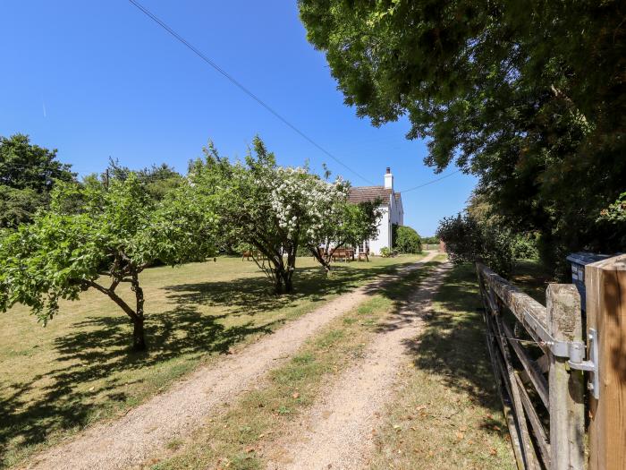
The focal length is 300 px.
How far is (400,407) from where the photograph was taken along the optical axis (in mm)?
4438

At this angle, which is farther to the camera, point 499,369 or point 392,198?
point 392,198

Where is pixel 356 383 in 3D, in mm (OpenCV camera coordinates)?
(759, 2598, 5211)

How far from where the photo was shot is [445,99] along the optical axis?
4617mm

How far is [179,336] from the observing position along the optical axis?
8047 millimetres

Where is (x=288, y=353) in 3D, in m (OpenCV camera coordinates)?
(-0.55, 2.62, 6.61)

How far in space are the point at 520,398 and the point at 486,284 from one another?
436cm

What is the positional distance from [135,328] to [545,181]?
10.2 metres

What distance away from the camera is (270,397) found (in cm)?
483

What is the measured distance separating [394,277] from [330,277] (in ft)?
12.0

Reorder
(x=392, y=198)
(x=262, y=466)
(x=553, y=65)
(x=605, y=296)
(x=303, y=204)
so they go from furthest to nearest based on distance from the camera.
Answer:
(x=392, y=198) → (x=303, y=204) → (x=553, y=65) → (x=262, y=466) → (x=605, y=296)

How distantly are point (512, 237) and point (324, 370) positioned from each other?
12863 millimetres

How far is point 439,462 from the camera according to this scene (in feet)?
11.1

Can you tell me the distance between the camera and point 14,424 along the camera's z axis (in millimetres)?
4434

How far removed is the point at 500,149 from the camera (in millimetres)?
10734

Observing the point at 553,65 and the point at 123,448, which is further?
the point at 553,65

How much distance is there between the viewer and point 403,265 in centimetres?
2338

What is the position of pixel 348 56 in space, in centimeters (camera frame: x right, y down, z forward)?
(92, -463, 775)

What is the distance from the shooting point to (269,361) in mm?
6227

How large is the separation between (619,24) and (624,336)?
389 centimetres

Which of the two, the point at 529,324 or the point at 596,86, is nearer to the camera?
the point at 529,324

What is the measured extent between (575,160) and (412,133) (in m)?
5.47

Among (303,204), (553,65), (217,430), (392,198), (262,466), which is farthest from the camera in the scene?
(392,198)
